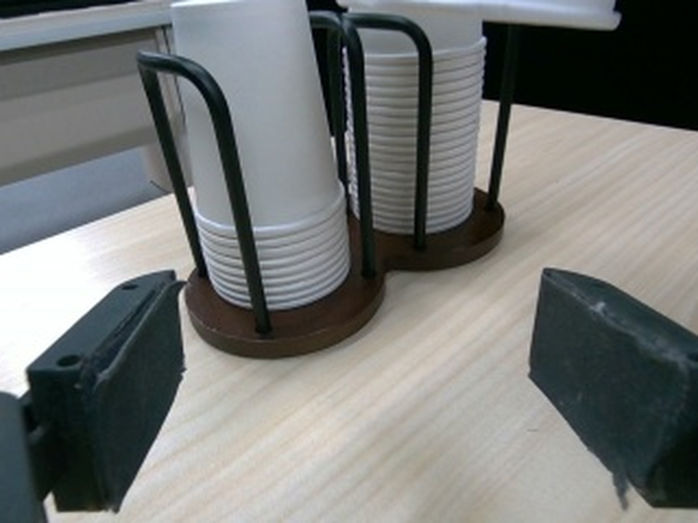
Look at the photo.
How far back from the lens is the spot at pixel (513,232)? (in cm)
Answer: Roughly 29.7 centimetres.
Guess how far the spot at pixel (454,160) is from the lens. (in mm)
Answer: The depth is 260 millimetres.
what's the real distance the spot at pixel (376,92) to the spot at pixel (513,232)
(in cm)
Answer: 12.4 centimetres
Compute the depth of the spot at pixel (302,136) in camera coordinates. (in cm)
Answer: Looks like 19.5 centimetres.
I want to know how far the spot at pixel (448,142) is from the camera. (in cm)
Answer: 25.2 centimetres, roughly.
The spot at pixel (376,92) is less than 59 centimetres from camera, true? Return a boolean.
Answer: True
